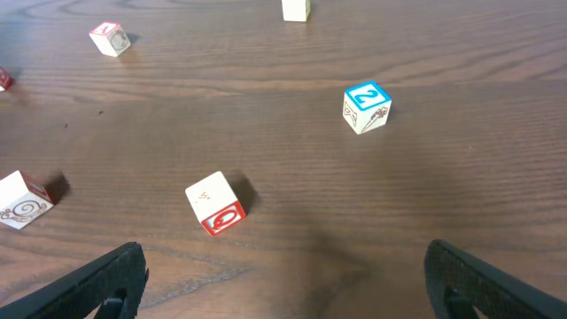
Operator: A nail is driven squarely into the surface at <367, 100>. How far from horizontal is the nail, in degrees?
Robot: approx. 89°
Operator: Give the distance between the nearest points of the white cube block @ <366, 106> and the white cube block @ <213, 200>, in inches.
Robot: approx. 4.6 in
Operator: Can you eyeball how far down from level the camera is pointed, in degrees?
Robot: approx. 54°
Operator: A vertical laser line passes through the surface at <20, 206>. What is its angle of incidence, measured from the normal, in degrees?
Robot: approx. 88°
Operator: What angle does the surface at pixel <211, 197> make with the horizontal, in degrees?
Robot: approx. 1°
